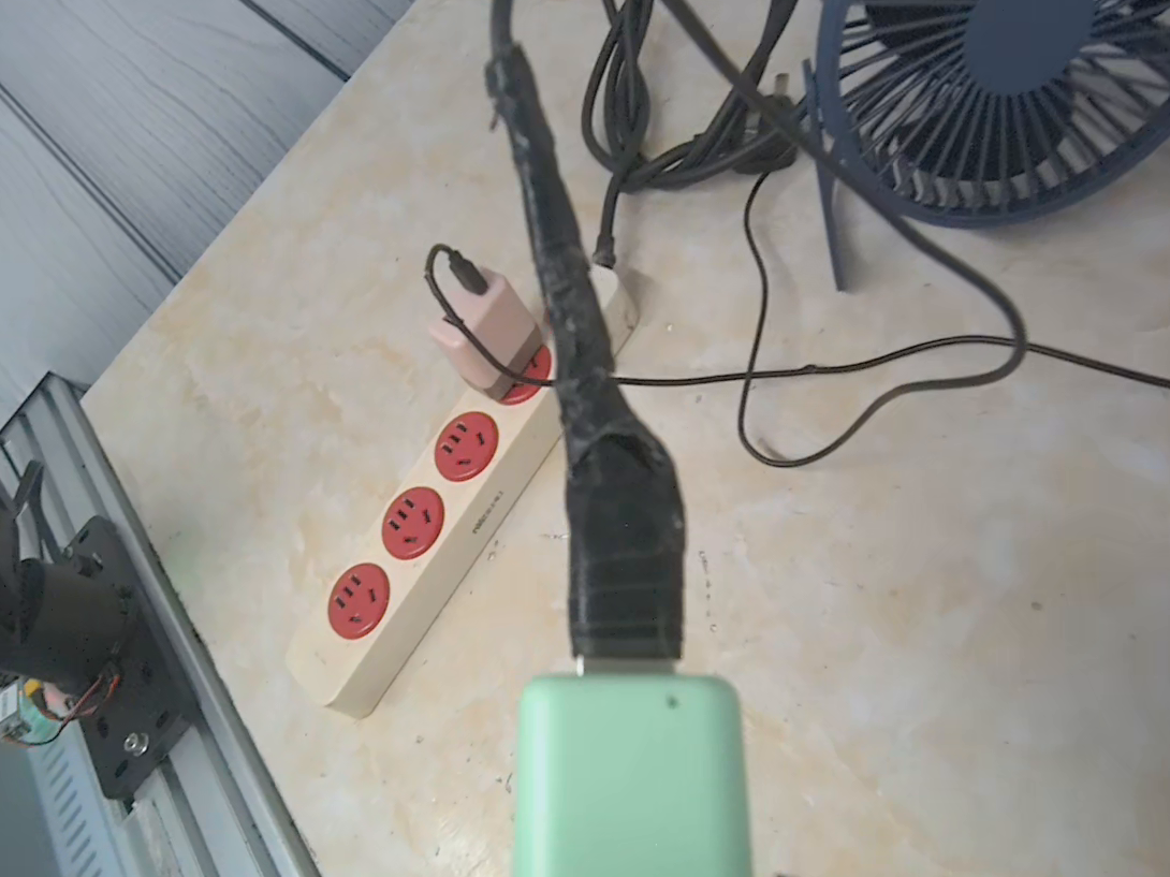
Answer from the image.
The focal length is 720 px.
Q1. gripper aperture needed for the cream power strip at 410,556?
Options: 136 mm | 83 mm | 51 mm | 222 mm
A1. 51 mm

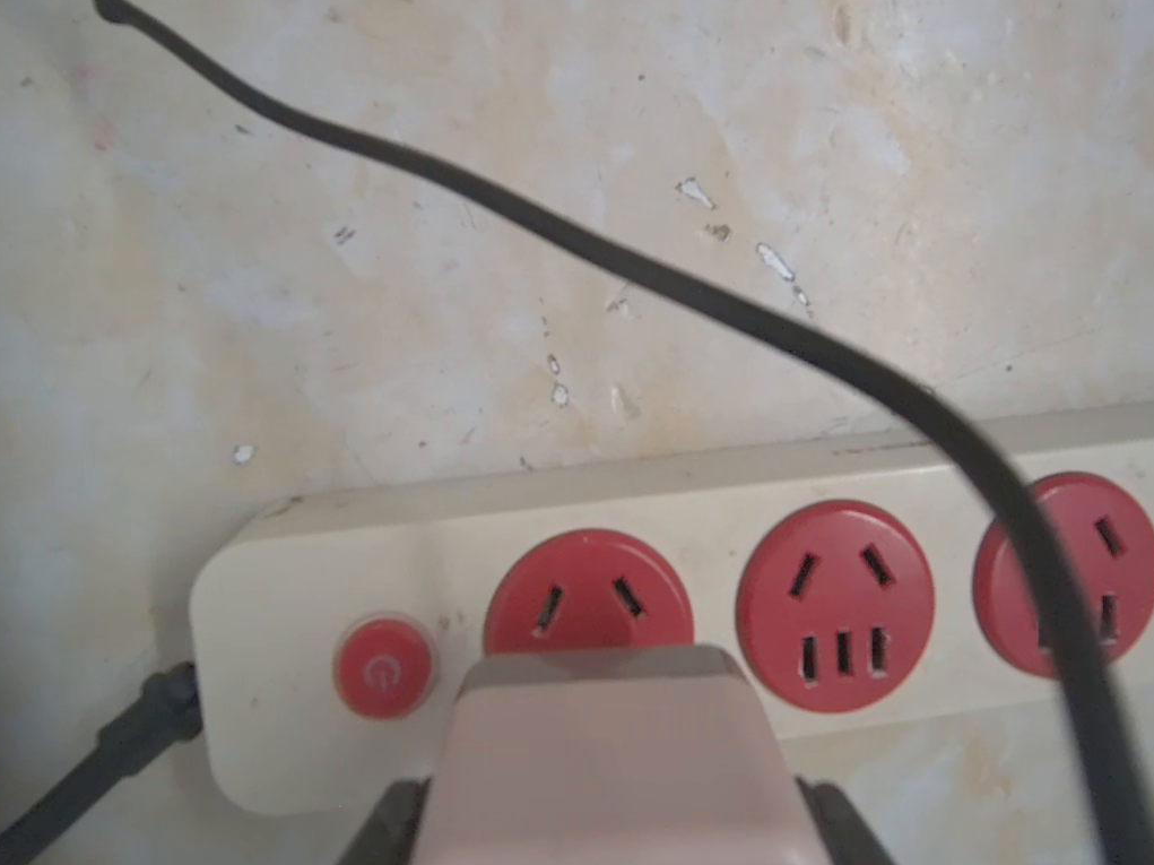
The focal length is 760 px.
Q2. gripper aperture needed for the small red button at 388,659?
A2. 16 mm

